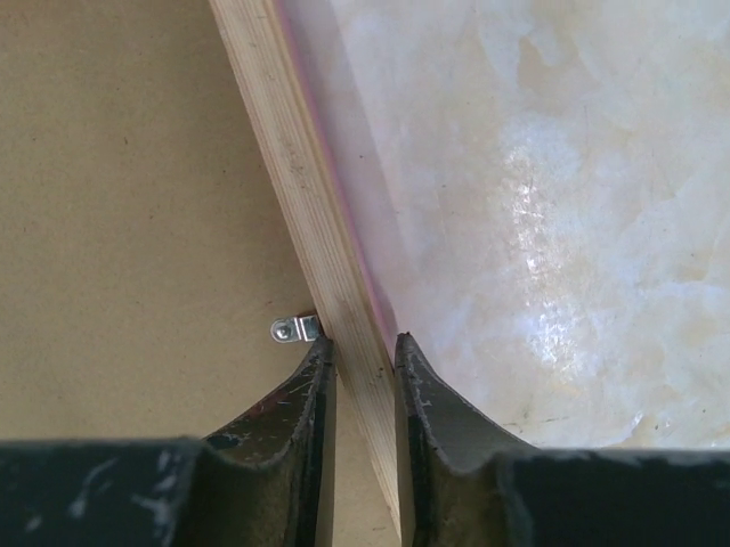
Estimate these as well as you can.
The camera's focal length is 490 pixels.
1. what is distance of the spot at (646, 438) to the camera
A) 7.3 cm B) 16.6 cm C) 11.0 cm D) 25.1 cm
B)
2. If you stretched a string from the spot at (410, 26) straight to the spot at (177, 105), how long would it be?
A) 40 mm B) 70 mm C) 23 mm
B)
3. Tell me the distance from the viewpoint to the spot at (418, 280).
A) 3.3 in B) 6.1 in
B)
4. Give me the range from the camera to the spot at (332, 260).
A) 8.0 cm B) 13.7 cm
B)
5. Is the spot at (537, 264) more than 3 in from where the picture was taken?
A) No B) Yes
B)
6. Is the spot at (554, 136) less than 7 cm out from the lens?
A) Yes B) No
B)
